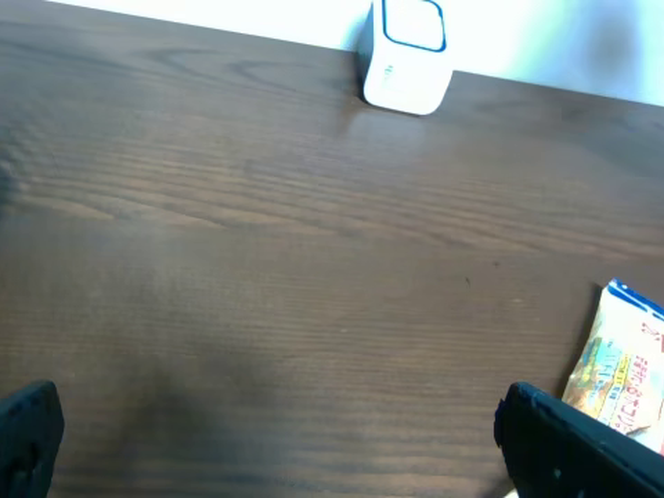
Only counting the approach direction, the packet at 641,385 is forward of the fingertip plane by 126 mm.
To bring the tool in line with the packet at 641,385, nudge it right.
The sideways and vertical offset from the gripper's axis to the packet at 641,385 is 211 mm to the right and 110 mm down.
